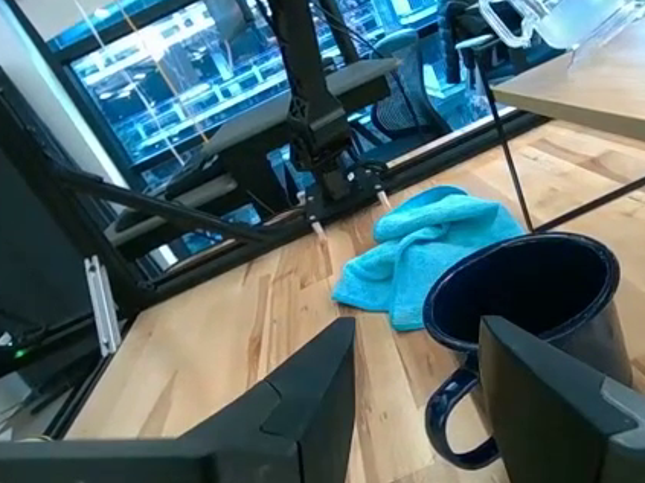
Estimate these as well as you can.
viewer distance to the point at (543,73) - 0.39 m
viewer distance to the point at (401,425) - 0.33 m
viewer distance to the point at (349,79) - 1.14 m
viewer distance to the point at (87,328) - 0.84 m
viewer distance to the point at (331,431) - 0.07 m
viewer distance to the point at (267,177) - 1.11 m
